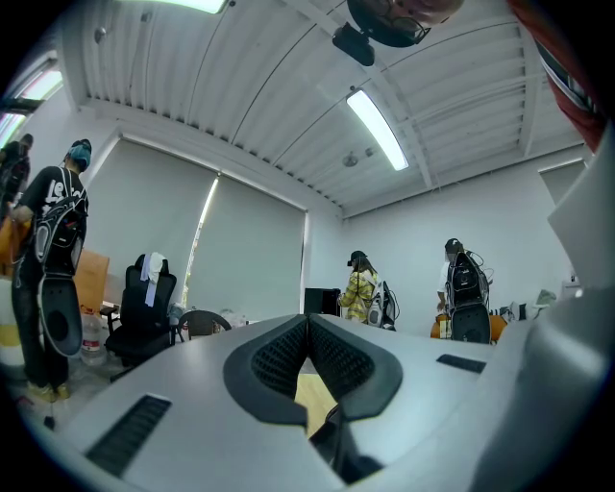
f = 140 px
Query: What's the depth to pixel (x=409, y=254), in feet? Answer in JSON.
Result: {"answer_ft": 8.5}
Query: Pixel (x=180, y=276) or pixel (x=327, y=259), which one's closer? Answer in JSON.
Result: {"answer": "pixel (x=180, y=276)"}
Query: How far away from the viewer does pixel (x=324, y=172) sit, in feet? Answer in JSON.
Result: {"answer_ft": 8.0}
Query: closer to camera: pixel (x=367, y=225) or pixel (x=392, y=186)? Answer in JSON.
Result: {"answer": "pixel (x=392, y=186)"}
